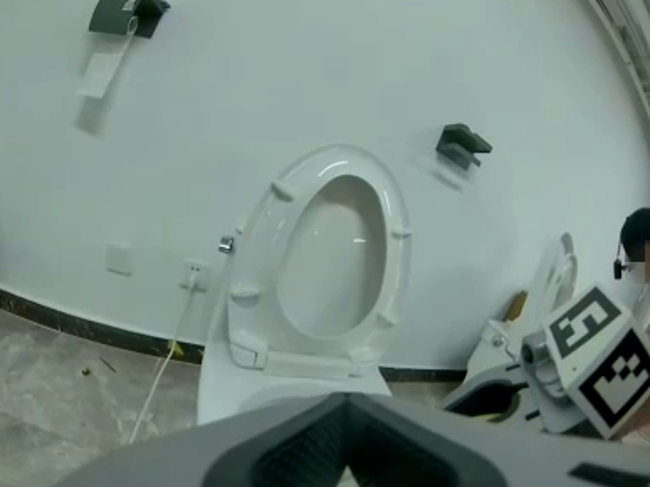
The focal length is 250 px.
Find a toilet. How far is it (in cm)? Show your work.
Location: (293, 345)
Edge pixels: (225, 274), (399, 307)
Size in the image = √((399 − 225)² + (307 − 274)²) = 177 px
Physical size ≈ 35.0 cm
Distance from the camera = focal length × physical size ÷ size in the image = 250 × 35.0 ÷ 177 = 49.4 cm
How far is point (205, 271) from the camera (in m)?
0.734
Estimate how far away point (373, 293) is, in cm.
52.3
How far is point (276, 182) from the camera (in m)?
0.412
